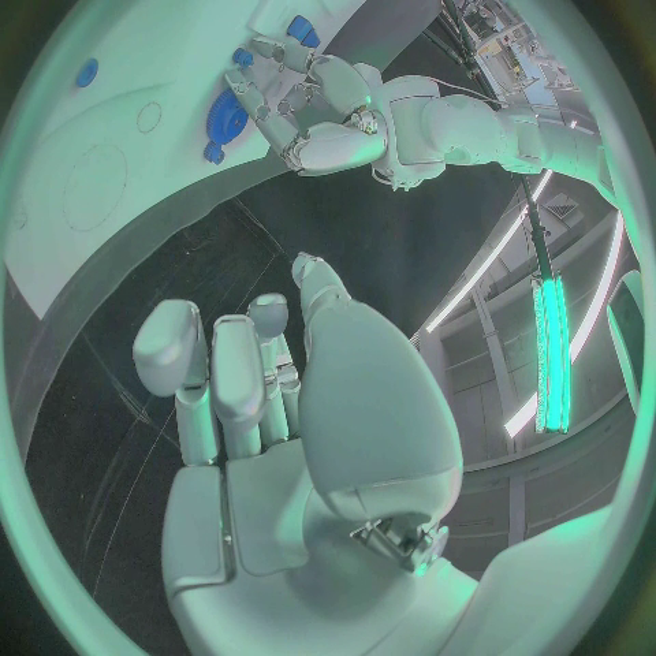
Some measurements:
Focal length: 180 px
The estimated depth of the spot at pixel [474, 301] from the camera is 218 centimeters.
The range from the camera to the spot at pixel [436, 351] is 243 centimeters.
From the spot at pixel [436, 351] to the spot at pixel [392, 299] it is 184 centimeters.
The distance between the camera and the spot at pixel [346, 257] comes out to 102 centimeters.
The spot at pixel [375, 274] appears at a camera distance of 107 centimeters.
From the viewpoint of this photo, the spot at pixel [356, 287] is 112 centimeters away.
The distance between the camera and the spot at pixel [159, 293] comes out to 53 centimeters.
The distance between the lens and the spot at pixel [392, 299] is 115 centimeters.
